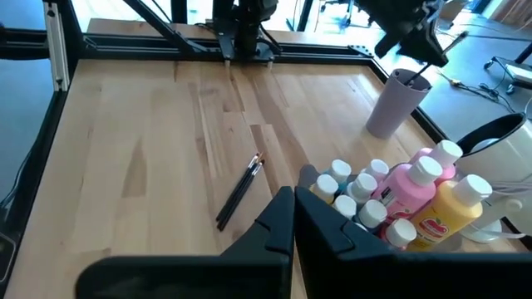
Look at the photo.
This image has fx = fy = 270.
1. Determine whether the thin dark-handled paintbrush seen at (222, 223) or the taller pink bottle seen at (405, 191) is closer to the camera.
The closer one is the taller pink bottle.
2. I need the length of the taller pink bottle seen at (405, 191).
About 77 mm, I think.
